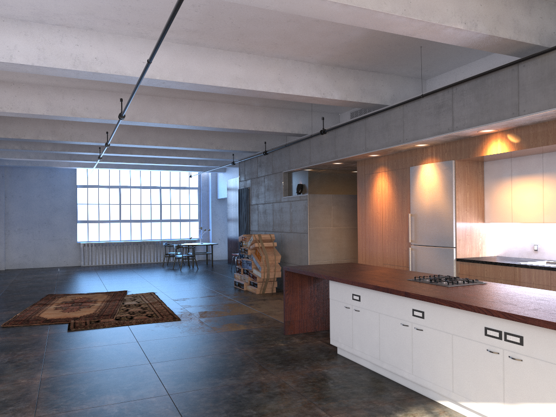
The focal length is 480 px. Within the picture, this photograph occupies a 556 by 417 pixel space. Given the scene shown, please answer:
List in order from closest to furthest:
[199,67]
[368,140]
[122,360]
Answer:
[122,360]
[199,67]
[368,140]

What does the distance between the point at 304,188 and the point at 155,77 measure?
4678 millimetres

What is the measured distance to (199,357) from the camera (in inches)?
225

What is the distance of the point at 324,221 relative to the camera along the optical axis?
1008cm

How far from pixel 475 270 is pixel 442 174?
146 centimetres

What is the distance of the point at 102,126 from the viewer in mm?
11276

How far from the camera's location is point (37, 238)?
1717cm

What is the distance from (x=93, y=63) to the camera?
5915 mm

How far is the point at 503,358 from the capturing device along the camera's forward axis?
3521 mm

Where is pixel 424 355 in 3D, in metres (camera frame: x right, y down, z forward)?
(1.13, 1.22, 4.30)

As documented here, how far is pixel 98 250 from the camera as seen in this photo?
58.6 ft

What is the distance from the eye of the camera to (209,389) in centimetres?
462

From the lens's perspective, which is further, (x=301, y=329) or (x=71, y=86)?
(x=71, y=86)

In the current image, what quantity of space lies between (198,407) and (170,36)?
446cm

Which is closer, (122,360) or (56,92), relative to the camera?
(122,360)

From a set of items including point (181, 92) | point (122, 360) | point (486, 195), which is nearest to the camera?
point (122, 360)

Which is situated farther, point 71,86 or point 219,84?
point 71,86

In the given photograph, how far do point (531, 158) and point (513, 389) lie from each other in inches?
152

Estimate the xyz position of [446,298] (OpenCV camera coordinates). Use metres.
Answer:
(1.21, 0.65, 3.95)

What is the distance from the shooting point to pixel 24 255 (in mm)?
16983

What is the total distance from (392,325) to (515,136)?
2.96 m

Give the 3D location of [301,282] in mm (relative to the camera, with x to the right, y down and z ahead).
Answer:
(38, 900, 6859)

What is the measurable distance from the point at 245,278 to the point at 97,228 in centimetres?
950
